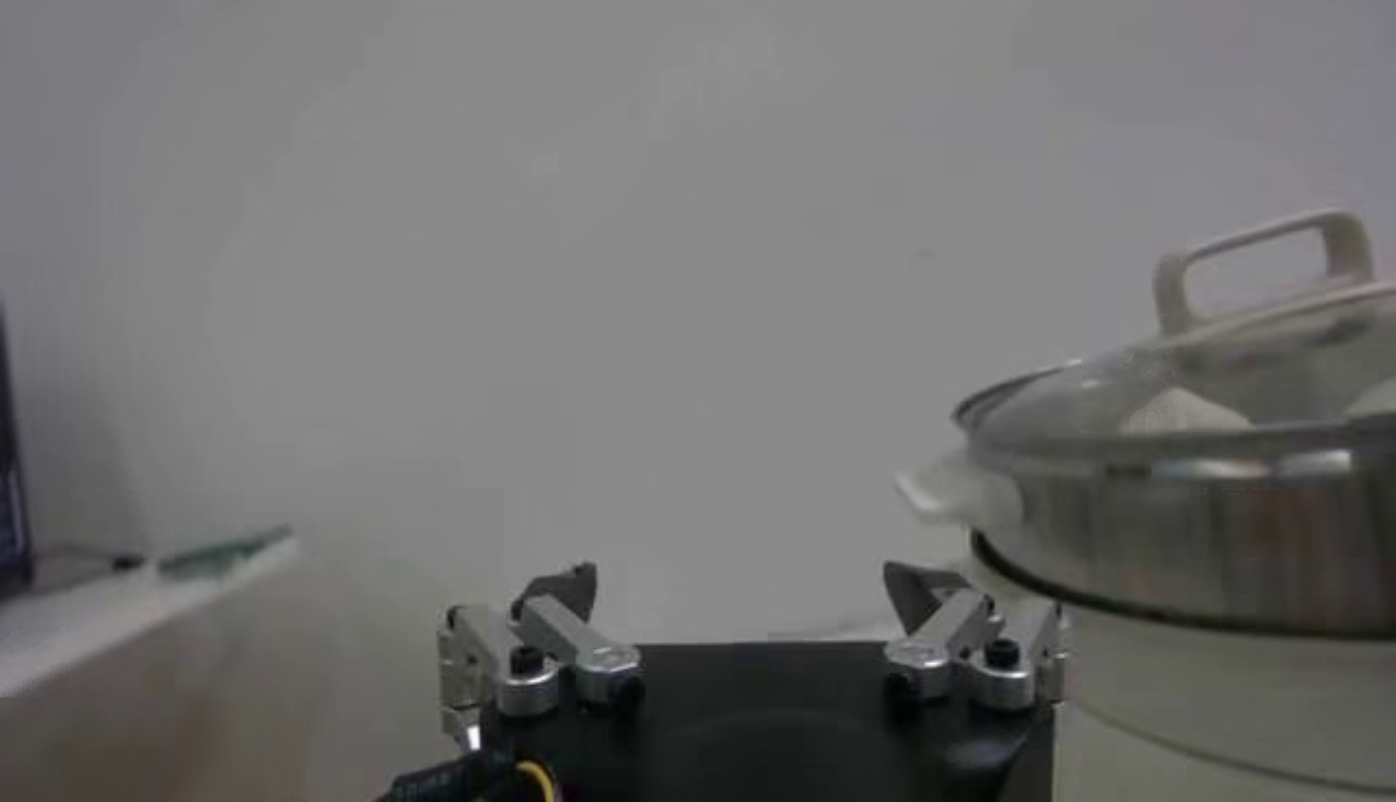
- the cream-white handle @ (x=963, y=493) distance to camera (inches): 13
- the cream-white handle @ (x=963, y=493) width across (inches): 2
